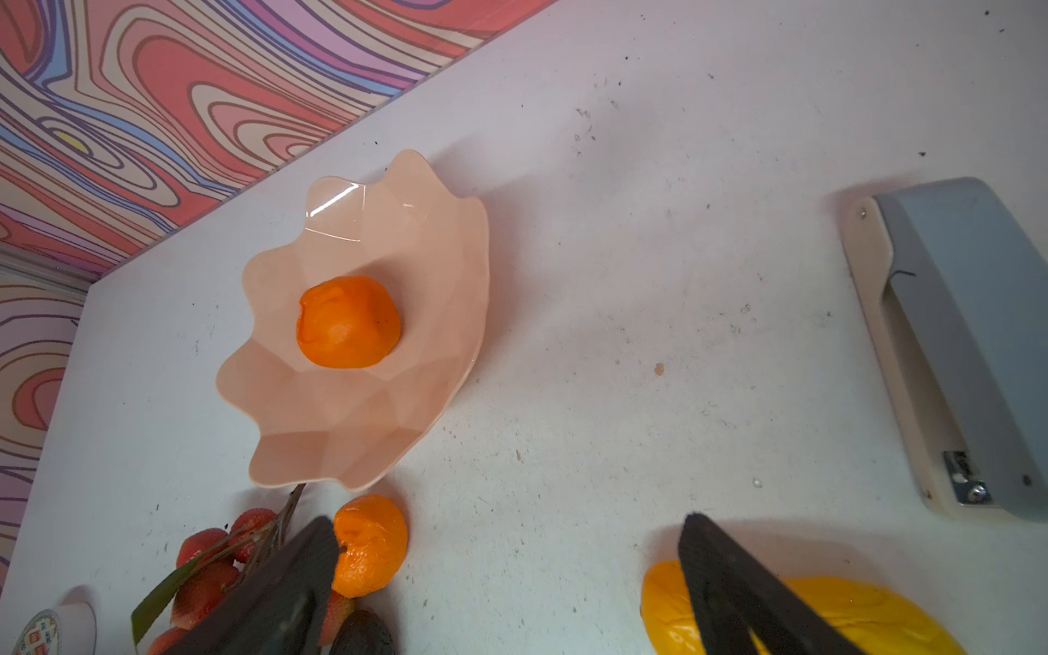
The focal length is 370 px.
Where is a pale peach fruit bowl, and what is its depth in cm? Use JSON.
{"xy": [369, 432], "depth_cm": 28.0}
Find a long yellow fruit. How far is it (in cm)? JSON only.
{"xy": [850, 618], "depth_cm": 15.0}
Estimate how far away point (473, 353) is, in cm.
21.7
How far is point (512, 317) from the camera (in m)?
0.293
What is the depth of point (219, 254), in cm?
48.8
